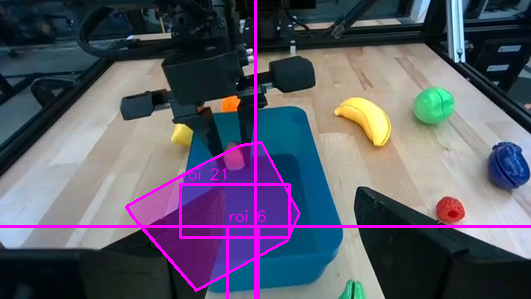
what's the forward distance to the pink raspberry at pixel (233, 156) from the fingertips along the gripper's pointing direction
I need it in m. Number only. 0.170
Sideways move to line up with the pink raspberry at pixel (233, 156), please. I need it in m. left: 0.047
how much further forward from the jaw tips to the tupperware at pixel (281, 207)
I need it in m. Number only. 0.156
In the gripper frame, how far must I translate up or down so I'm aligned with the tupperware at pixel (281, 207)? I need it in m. down: 0.099
